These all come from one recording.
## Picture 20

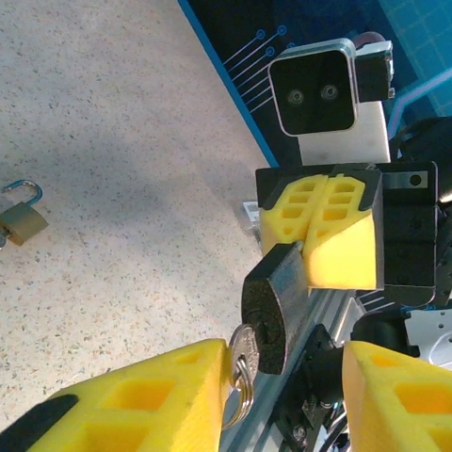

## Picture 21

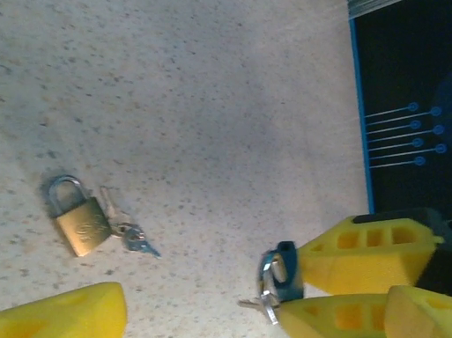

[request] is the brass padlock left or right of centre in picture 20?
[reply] Left.
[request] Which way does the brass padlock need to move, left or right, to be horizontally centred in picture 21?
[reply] Right.
